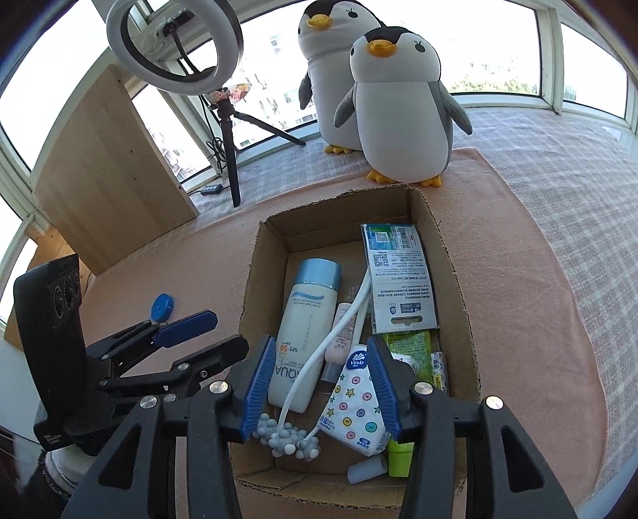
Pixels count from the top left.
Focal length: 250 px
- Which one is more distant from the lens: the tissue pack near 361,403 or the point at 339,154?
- The point at 339,154 sits farther back.
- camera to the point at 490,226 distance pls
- Around 23.1 centimetres.
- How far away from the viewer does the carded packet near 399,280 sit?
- It's 20.7 centimetres away.
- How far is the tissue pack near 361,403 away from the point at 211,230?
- 37.9 centimetres or so.
